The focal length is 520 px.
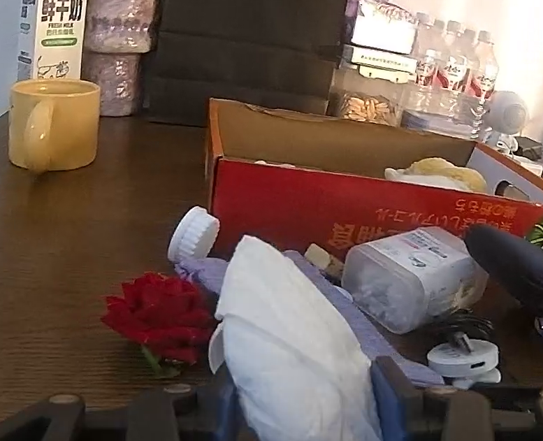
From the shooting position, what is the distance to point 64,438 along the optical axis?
0.077 meters

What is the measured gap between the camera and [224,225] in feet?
1.198

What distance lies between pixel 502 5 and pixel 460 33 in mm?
131

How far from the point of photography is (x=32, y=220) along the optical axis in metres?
0.383

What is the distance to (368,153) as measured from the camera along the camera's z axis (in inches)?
23.37

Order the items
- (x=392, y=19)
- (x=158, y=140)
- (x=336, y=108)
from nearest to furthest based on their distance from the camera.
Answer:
(x=158, y=140), (x=392, y=19), (x=336, y=108)

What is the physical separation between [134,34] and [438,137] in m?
0.427

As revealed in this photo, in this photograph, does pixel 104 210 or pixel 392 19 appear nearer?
pixel 104 210

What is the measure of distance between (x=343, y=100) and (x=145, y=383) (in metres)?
0.598

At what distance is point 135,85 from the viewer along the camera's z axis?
72.4 centimetres

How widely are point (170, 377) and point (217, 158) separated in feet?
0.518

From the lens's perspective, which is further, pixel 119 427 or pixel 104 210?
pixel 104 210

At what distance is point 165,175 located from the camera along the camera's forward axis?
20.52 inches

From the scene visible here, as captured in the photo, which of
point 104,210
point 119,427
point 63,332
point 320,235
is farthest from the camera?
point 104,210

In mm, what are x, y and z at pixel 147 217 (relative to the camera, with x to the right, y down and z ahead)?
(-102, -3, 423)

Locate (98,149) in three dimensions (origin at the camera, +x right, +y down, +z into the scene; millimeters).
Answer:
(-198, -81, 571)

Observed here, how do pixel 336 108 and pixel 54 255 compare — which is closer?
pixel 54 255

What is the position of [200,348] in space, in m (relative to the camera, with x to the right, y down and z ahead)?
(-0.036, 0.063, 0.253)

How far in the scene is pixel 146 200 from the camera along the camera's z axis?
1.494 feet

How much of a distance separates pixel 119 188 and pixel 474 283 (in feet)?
1.052

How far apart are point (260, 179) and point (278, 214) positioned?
0.029 meters

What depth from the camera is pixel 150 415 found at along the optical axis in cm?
8.7

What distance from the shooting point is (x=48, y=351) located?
0.249m
